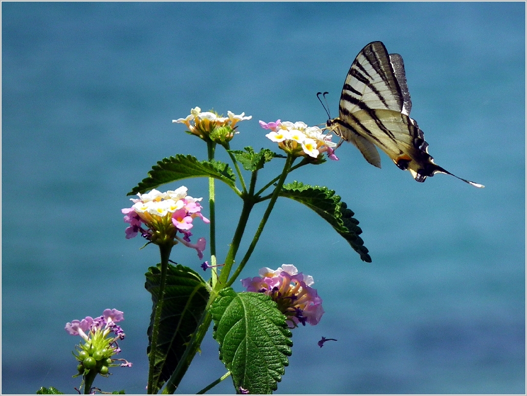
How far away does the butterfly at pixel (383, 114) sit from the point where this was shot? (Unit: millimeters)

341 millimeters

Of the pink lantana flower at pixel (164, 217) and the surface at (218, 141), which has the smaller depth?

the pink lantana flower at pixel (164, 217)

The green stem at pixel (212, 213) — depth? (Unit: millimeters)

293 millimeters

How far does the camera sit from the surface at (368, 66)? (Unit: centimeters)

32.6 centimeters

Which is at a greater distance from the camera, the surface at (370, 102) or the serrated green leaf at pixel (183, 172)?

the surface at (370, 102)

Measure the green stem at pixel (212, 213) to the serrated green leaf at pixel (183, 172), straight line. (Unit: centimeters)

1.9 centimeters

